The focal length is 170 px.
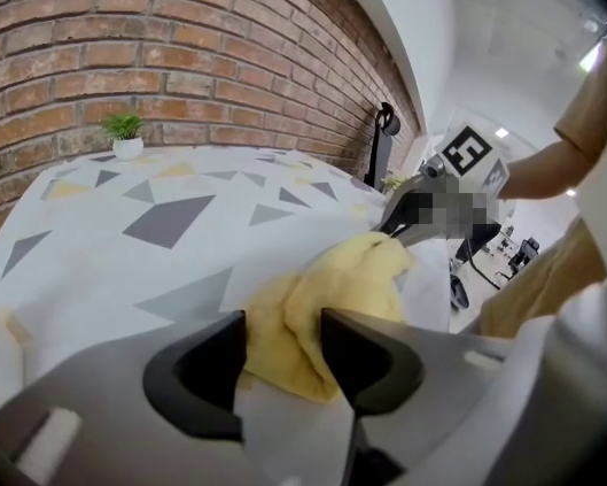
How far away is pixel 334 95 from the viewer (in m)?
0.585

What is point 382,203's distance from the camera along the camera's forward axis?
0.432 meters

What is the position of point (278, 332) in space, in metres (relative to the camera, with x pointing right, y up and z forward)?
(-0.015, -0.058, 0.105)

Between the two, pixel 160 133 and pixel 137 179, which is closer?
pixel 137 179

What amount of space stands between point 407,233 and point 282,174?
281 mm

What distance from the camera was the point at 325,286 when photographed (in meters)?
0.120

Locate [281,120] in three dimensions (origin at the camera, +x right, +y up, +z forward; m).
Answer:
(-0.066, 0.417, 0.498)

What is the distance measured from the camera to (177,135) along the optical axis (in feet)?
0.993

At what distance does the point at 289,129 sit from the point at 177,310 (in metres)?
0.648

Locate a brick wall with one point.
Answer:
(86,39)

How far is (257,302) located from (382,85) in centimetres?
129.0

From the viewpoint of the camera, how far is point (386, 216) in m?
0.261

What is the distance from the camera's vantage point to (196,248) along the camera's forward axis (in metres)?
0.140

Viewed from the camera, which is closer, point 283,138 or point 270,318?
point 270,318

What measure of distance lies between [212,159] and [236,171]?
8.3 cm

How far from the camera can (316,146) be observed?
2.349 ft

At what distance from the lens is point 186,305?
101mm

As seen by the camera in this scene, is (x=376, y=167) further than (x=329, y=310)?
Yes
